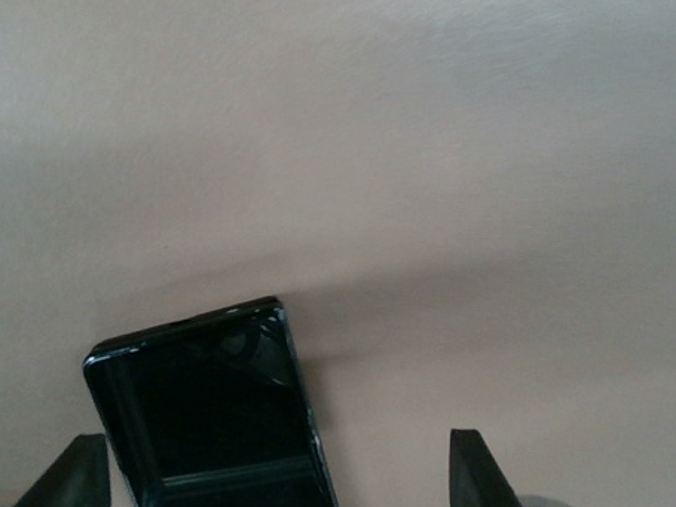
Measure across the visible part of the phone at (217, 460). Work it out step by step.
Actual span ~ 7.0 cm
Endpoints: (128, 485), (316, 434)
Span in the image = sqrt((316 - 128)**2 + (485 - 434)**2) = 195 px
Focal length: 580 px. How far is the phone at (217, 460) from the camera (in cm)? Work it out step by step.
Depth = focal length * actual span / span in the image = 580 * 7.0 / 195 = 20.8 cm
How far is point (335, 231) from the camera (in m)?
0.204
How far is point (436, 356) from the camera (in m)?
0.220
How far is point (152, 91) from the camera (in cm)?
18.5
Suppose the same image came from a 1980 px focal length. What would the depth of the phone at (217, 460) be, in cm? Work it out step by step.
Depth = focal length * actual span / span in the image = 1980 * 7.0 / 195 = 71.1 cm
